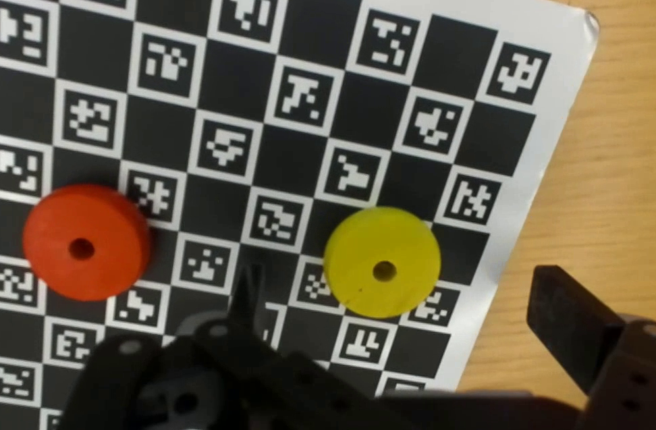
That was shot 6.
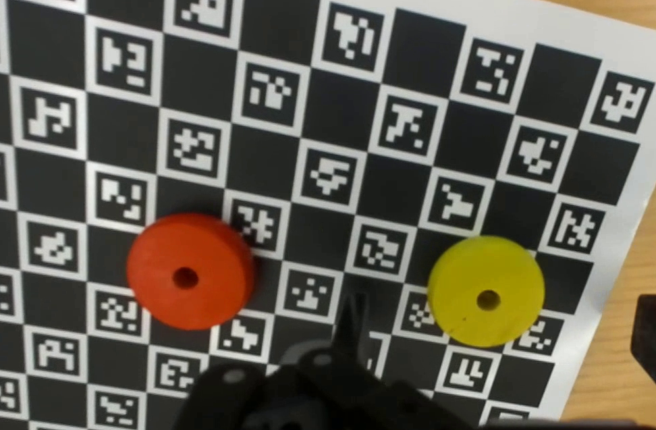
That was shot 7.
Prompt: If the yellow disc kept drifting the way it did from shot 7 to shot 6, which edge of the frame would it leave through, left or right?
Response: left

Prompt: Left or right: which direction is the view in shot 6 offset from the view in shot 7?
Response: right

